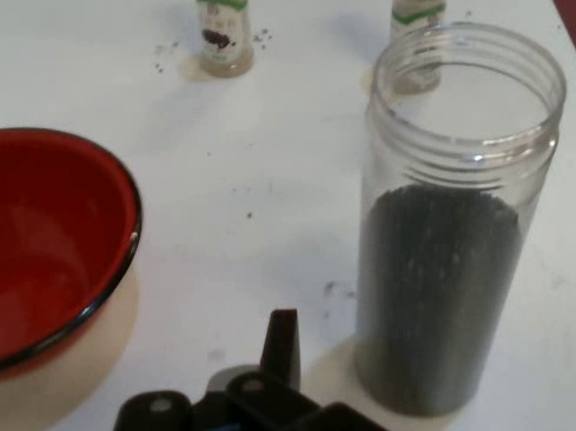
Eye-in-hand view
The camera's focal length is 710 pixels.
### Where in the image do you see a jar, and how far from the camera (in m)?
<456, 218>, 0.230 m

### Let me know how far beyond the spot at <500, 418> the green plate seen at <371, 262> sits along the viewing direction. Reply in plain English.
I don't see a green plate.

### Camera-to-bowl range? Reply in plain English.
About 0.420 m from the camera.

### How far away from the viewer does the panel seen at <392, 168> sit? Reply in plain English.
I don't see a panel.

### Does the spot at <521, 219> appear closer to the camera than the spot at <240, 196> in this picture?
yes

